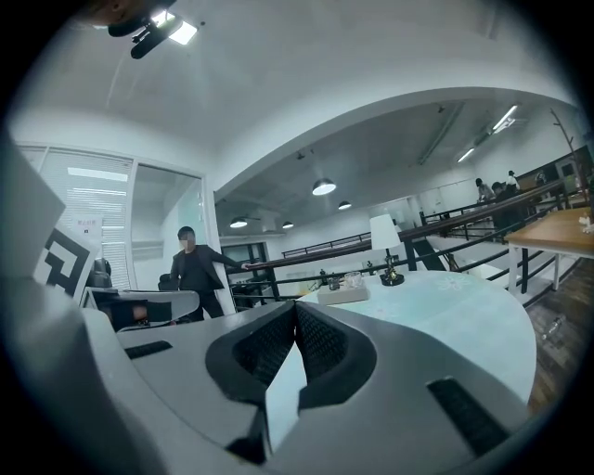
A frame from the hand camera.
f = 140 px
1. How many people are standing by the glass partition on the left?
One person is standing by the glass partition.
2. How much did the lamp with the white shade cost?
Can't tell from the photo.
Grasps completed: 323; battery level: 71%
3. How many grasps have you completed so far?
I have completed 323 grasps so far.
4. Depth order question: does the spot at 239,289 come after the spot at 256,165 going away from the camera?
yes
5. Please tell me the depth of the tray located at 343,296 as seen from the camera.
2.0 ft
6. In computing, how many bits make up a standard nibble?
Four bits.
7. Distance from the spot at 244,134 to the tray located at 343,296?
7.0 ft
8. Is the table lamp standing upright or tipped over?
The table lamp is standing upright.
